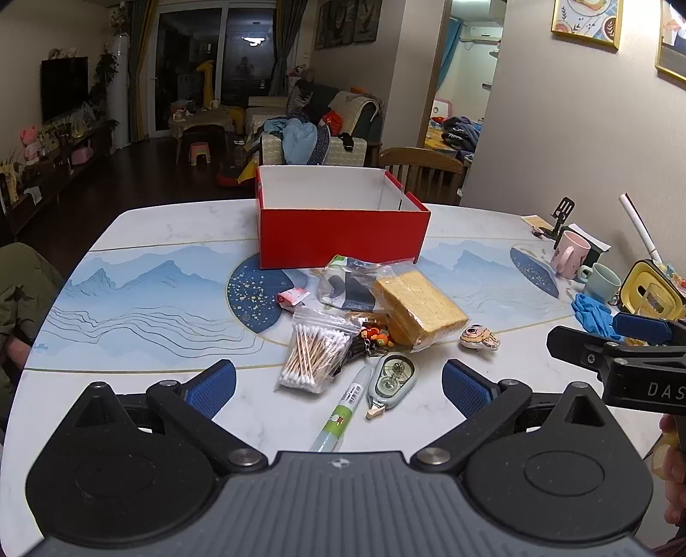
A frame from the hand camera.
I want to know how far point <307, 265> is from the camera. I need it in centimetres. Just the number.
52.7

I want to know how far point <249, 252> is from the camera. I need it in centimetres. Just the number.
55.0

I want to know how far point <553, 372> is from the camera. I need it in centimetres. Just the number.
40.2

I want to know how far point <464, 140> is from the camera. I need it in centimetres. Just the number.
327.8

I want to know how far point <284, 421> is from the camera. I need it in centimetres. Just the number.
31.1

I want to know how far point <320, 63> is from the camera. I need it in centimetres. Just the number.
338.3

